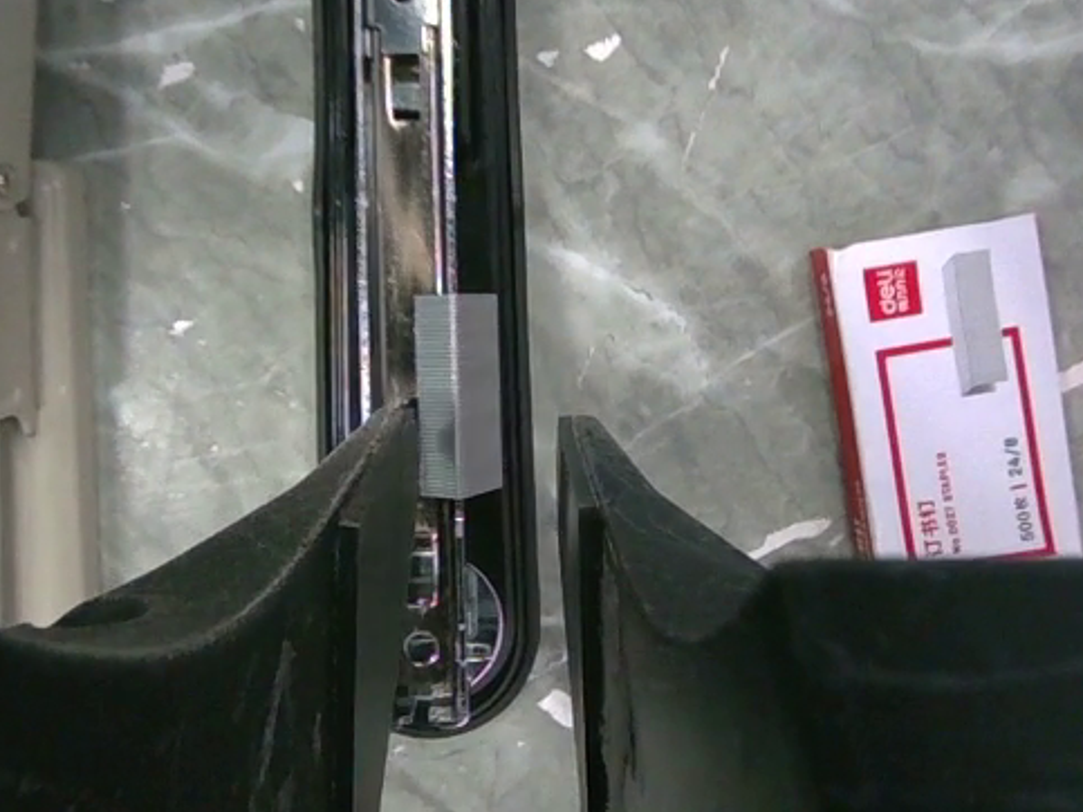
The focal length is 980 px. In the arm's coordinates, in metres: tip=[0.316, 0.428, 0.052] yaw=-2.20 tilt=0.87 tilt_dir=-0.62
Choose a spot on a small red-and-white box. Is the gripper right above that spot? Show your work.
Small red-and-white box: pixel (931, 297)
Going straight down, the gripper lands at: (489, 428)
Error right in the image ≈ 0.080 m
Error up in the image ≈ 0.022 m
Image right, in the arm's axes = (cos(yaw), sin(yaw)) = (cos(-2.20), sin(-2.20)) = (-0.589, -0.808)
Image up, in the arm's axes = (-sin(yaw), cos(yaw)) = (0.808, -0.589)
Move = error right * image right + error up * image up = 0.080 * (-0.589, -0.808) + 0.022 * (0.808, -0.589) = (-0.029, -0.078) m
New position = tip + move = (0.316, 0.428) + (-0.029, -0.078) = (0.287, 0.350) m
Length of the move = sqrt((-0.029)^2 + (-0.078)^2) = 0.083 m
Lined up (within 0.02 m)? 0.083 >= 0.02, so no
